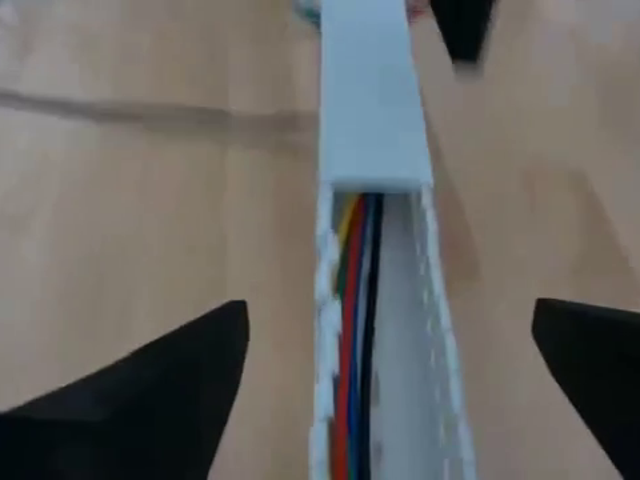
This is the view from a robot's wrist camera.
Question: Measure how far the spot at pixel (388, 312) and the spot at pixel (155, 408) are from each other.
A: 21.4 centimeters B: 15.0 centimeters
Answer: B

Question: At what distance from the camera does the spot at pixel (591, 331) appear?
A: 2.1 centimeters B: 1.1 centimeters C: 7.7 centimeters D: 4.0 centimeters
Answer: C

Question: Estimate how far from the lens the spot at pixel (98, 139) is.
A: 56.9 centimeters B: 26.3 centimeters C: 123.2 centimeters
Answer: B

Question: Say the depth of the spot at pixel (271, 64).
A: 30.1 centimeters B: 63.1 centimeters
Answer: A

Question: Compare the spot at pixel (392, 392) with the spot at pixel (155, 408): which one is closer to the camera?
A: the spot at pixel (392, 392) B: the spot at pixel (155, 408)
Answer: B

